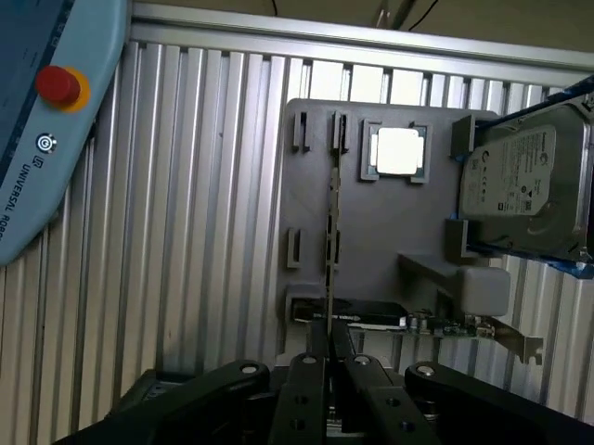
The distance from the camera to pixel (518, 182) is 27 cm.
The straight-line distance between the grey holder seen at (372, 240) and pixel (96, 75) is 29 cm.
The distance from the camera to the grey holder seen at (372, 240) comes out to 36 cm.
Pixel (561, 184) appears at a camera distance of 22 cm.
